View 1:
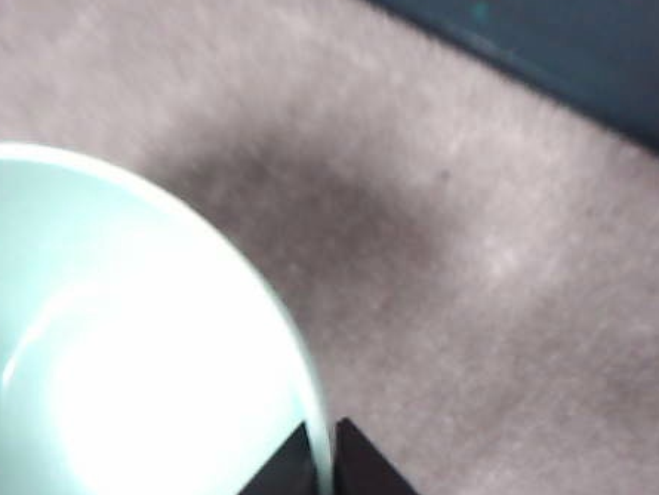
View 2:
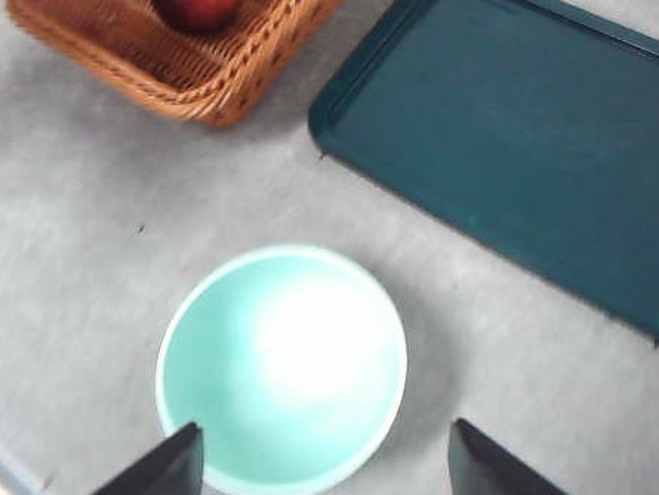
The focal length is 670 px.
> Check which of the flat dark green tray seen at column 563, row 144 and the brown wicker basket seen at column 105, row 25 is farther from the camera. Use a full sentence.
Between the flat dark green tray seen at column 563, row 144 and the brown wicker basket seen at column 105, row 25, the object deeper in the scene is the brown wicker basket.
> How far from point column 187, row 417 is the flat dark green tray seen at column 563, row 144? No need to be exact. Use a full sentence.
The distance of the flat dark green tray seen at column 563, row 144 from point column 187, row 417 is about 257 millimetres.
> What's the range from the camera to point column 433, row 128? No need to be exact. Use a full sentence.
The camera depth at point column 433, row 128 is 409 millimetres.
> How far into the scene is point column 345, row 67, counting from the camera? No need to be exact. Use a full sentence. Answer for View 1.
The camera's distance to point column 345, row 67 comes out to 174 millimetres.
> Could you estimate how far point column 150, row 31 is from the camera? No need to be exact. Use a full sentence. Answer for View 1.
The camera depth at point column 150, row 31 is 186 millimetres.
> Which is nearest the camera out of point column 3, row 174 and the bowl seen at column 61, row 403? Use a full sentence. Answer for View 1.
Between point column 3, row 174 and the bowl seen at column 61, row 403, the one closer to the camera is point column 3, row 174.
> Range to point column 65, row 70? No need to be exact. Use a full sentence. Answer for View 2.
Judging by eye, point column 65, row 70 is 488 millimetres from the camera.
